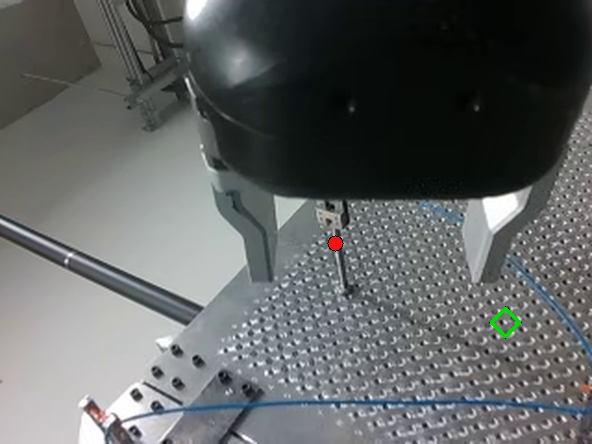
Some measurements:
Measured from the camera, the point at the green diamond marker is 0.56 metres away.
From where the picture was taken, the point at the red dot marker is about 0.58 metres away.
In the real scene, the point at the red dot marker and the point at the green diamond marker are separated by 0.19 metres, point to point.
